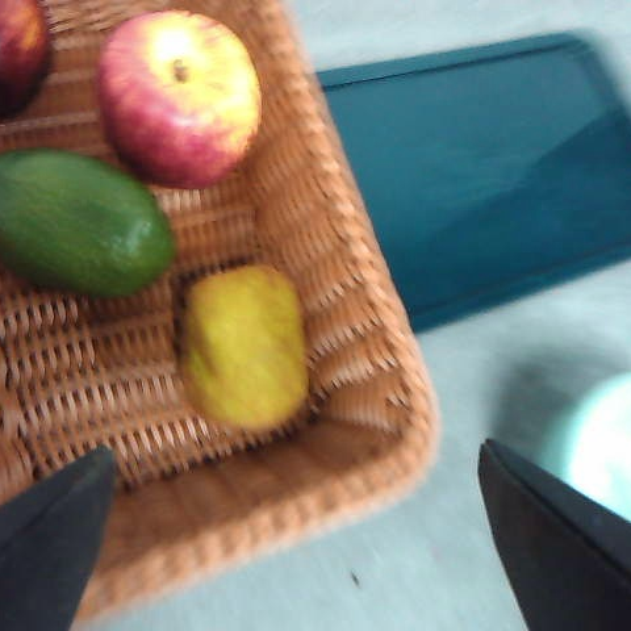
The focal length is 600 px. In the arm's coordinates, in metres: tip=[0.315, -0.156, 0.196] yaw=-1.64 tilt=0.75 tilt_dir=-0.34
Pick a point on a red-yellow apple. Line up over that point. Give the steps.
Red-yellow apple: pixel (179, 86)
Spot straight below the gripper: (230, 499)
Error right in the image ≈ -0.031 m
Error up in the image ≈ 0.161 m
Image right, in the arm's axes = (cos(yaw), sin(yaw)) = (cos(-1.64), sin(-1.64)) = (-0.069, -0.998)
Image up, in the arm's axes = (-sin(yaw), cos(yaw)) = (0.998, -0.069)
Move = error right · image right + error up · image up = -0.031 · (-0.069, -0.998) + 0.161 · (0.998, -0.069) = (0.163, 0.020) m
Goal = tip + move = (0.315, -0.156) + (0.163, 0.020) = (0.478, -0.136) m
Distance to move = √(0.163² + 0.020²) = 0.164 m
Lined up already (within 0.02 m)? 0.164 ≥ 0.02, so no
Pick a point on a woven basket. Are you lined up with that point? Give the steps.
Woven basket: pixel (1, 377)
Spot straight below the gripper: (230, 499)
Error right in the image ≈ -0.095 m
Error up in the image ≈ 0.051 m
Image right, in the arm's axes = (cos(yaw), sin(yaw)) = (cos(-1.64), sin(-1.64)) = (-0.069, -0.998)
Image up, in the arm's axes = (-sin(yaw), cos(yaw)) = (0.998, -0.069)
Move = error right · image right + error up · image up = -0.095 · (-0.069, -0.998) + 0.051 · (0.998, -0.069) = (0.057, 0.091) m
Goal = tip + move = (0.315, -0.156) + (0.057, 0.091) = (0.372, -0.065) m
Distance to move = √(0.057² + 0.091²) = 0.107 m
Lined up (within 0.02 m)? 0.107 ≥ 0.02, so no
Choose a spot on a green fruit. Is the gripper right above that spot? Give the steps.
Green fruit: pixel (66, 220)
Spot straight below the gripper: (230, 499)
Error right in the image ≈ -0.070 m
Error up in the image ≈ 0.104 m
Image right, in the arm's axes = (cos(yaw), sin(yaw)) = (cos(-1.64), sin(-1.64)) = (-0.069, -0.998)
Image up, in the arm's axes = (-sin(yaw), cos(yaw)) = (0.998, -0.069)
Move = error right · image right + error up · image up = -0.070 · (-0.069, -0.998) + 0.104 · (0.998, -0.069) = (0.109, 0.063) m
Goal = tip + move = (0.315, -0.156) + (0.109, 0.063) = (0.424, -0.093) m
Distance to move = √(0.109² + 0.063²) = 0.126 m
Lined up (within 0.02 m)? 0.126 ≥ 0.02, so no
